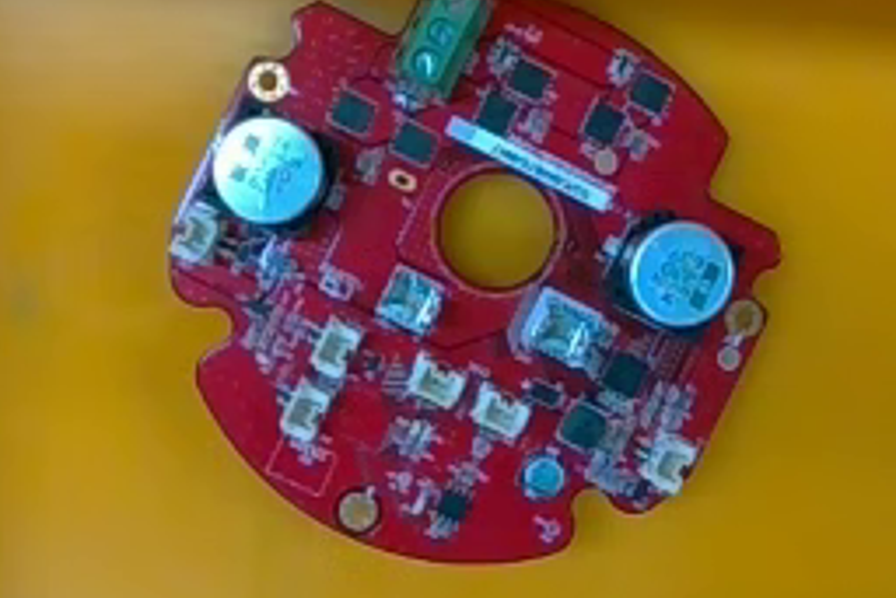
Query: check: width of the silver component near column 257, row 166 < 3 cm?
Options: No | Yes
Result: Yes
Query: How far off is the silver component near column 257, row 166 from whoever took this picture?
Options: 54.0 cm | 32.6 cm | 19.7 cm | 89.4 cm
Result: 19.7 cm
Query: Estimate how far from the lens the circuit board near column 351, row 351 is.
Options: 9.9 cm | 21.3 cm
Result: 21.3 cm
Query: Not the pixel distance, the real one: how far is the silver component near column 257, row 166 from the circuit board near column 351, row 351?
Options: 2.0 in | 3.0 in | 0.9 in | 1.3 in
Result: 1.3 in
